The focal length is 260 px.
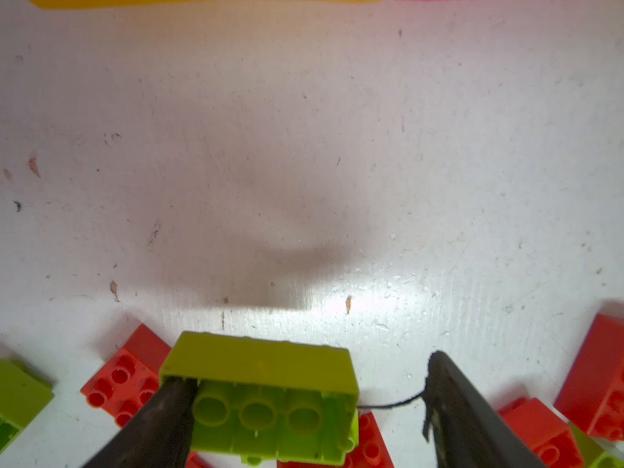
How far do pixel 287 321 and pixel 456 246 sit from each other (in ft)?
0.326

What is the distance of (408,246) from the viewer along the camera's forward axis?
0.474 feet

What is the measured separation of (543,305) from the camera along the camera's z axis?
166mm

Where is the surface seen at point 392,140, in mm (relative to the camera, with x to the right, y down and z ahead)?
(38, -43, 131)

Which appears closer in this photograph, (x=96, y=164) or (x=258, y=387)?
(x=258, y=387)

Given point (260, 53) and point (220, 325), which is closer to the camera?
point (260, 53)

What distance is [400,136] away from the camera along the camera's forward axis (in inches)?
5.15

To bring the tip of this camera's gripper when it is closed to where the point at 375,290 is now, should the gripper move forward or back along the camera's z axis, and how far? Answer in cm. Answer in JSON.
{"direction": "forward", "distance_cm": 5.3}

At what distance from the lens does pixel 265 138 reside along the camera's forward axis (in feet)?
0.398

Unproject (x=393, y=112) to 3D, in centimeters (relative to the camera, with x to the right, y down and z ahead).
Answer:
(3.8, -5.4, 12.8)

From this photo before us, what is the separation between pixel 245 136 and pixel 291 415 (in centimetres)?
10.7

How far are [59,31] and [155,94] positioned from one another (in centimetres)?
4.3

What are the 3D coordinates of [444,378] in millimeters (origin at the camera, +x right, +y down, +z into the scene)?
(41, 43, 88)

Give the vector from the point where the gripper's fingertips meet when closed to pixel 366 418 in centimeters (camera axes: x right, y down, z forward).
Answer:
(4.0, 5.2, 6.5)

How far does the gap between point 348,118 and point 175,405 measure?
124 mm

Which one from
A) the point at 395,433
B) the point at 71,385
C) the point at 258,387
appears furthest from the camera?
the point at 395,433

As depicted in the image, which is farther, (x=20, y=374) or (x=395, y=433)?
(x=395, y=433)

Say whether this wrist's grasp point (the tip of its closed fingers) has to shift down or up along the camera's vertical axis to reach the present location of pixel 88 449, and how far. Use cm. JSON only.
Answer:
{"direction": "down", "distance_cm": 6.8}

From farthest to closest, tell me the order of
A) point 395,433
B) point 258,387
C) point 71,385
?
point 395,433 → point 71,385 → point 258,387

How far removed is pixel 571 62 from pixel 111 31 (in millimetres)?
211

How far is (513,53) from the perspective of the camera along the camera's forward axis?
0.427 feet

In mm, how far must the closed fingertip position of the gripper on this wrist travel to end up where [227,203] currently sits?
78

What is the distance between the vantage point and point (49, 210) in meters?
0.113

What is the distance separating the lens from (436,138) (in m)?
0.134

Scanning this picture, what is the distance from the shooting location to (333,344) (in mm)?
151

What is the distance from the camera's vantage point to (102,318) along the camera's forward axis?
129 millimetres

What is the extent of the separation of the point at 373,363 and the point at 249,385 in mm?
95
